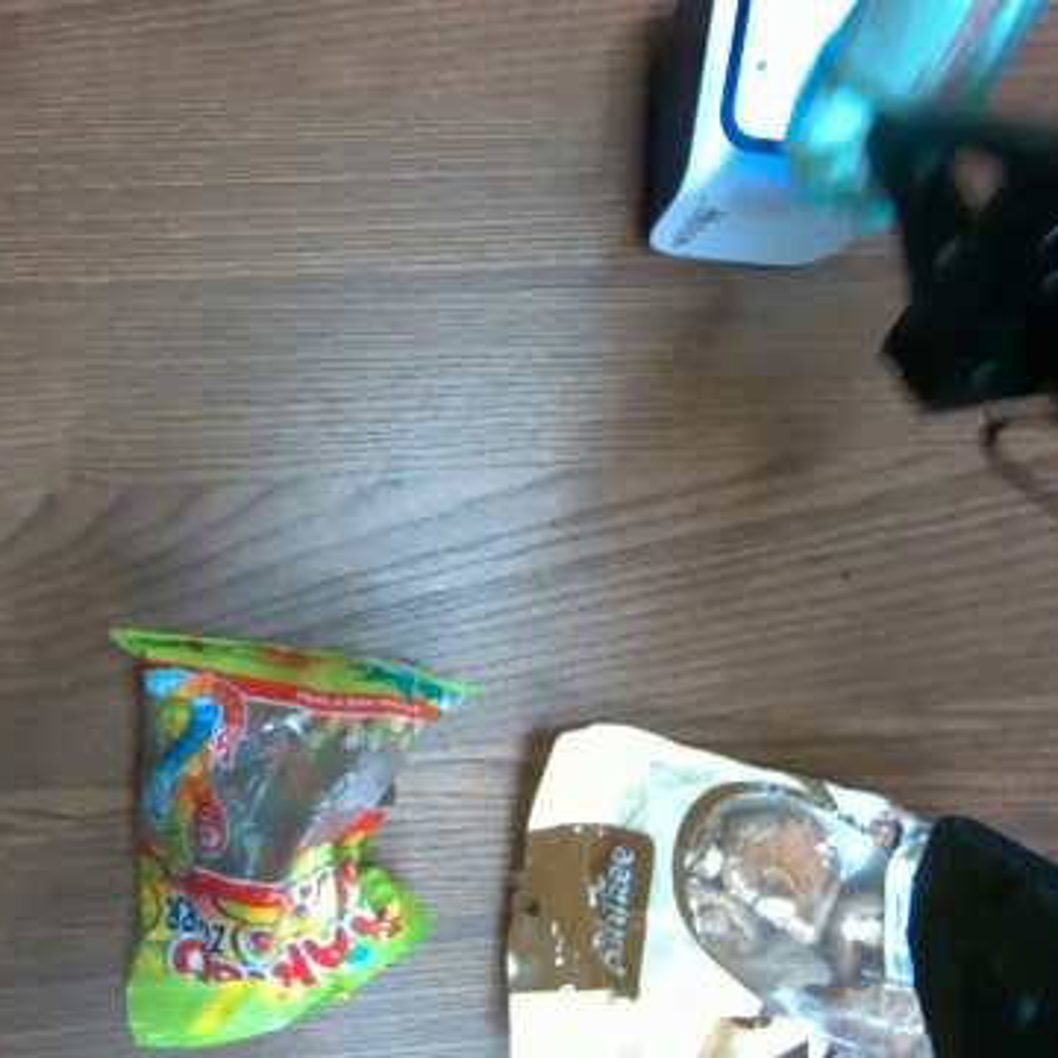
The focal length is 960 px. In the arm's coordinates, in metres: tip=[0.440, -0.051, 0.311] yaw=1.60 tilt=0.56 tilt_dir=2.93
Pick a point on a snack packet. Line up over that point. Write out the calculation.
Snack packet: pixel (283, 730)
Spot straight below the gripper: (285, 674)
Error right in the image ≈ -0.002 m
Error up in the image ≈ -0.021 m
Image right, in the arm's axes = (cos(yaw), sin(yaw)) = (cos(1.60), sin(1.60)) = (-0.029, 1.000)
Image up, in the arm's axes = (-sin(yaw), cos(yaw)) = (-1.000, -0.029)
Move = error right × image right + error up × image up = -0.002 × (-0.029, 1.000) + (-0.021) × (-1.000, -0.029) = (0.021, -0.001) m
New position = tip + move = (0.440, -0.051) + (0.021, -0.001) = (0.461, -0.052) m
Length of the move = √(0.021² + (-0.001)²) = 0.021 m
Already lined up (within 0.02 m)? 0.021 ≥ 0.02, so no
